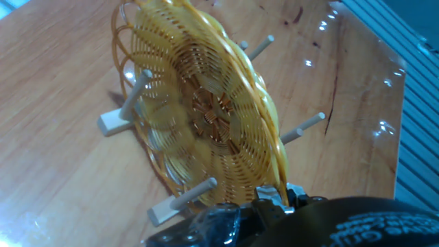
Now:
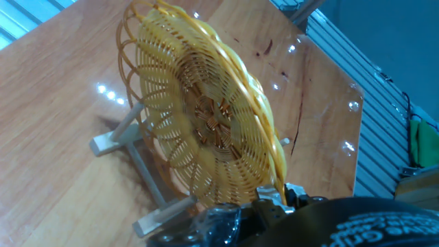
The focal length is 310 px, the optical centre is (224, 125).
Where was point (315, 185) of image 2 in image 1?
[353, 167]
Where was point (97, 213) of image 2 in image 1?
[106, 199]
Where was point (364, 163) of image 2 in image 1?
[406, 142]
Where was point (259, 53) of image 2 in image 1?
[288, 21]
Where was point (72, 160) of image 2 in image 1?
[78, 141]
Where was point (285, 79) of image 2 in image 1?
[317, 50]
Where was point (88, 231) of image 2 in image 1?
[97, 219]
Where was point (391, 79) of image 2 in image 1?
[436, 50]
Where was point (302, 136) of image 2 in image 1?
[337, 113]
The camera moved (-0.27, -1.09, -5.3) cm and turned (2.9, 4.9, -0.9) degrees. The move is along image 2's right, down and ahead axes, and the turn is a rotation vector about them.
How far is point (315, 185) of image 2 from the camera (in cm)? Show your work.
In image 1: (353, 167)
Lens distortion: small
Corrected for the turn = (353, 167) rotated by (-2.9, -4.9, 0.9) degrees = (323, 183)
Shift in x = 323 - 315 = 8 px, too small to triangulate
Depth by eye ≈ 58.3 cm
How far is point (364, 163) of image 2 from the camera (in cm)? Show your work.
In image 1: (406, 142)
Lens distortion: small
Corrected for the turn = (406, 142) rotated by (-2.9, -4.9, 0.9) degrees = (372, 159)
Shift in x = 372 - 364 = 8 px, too small to triangulate
Depth by eye ≈ 71.6 cm
